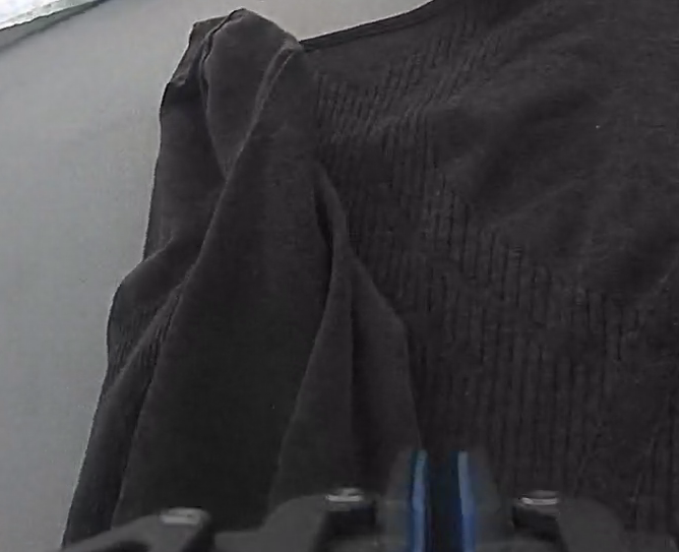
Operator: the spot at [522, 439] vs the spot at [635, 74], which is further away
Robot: The spot at [635, 74].
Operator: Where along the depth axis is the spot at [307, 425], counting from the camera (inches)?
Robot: Approx. 8.2 inches.
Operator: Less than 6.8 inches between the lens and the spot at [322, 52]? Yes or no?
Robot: No.
